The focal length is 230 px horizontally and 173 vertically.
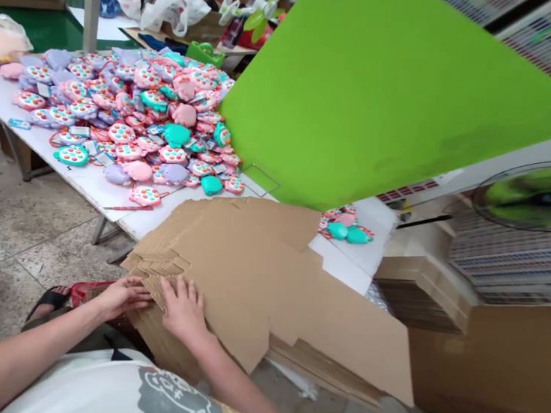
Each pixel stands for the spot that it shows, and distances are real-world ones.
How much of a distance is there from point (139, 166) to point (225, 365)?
24.82 inches

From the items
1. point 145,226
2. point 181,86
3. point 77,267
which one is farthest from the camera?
point 77,267

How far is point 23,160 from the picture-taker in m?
0.76

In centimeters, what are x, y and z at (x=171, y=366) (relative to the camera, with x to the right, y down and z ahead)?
(-19.2, 43.9, 41.6)

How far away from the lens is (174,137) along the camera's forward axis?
26.81 inches

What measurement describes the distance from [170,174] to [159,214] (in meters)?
0.17

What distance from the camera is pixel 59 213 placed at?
95.3cm

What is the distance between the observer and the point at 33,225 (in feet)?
2.72

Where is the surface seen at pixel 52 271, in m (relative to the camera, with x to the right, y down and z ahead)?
(-1.040, 0.430, 0.802)

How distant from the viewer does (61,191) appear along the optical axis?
3.297 feet

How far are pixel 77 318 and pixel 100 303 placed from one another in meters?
0.05

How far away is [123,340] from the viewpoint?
0.38 meters

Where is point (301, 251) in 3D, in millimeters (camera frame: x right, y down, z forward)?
(73, 199, 877)

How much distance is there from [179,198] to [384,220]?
3.515 ft

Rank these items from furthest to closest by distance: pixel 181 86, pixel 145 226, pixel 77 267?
pixel 77 267 → pixel 181 86 → pixel 145 226

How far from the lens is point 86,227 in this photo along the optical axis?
1009 millimetres

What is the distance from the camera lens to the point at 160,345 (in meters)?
0.43

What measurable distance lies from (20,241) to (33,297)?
0.38 meters

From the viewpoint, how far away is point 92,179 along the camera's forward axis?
529 millimetres

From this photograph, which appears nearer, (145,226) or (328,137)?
(145,226)

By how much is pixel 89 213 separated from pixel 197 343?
3.820 feet

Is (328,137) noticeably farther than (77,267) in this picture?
No

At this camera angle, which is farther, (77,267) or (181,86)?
(77,267)
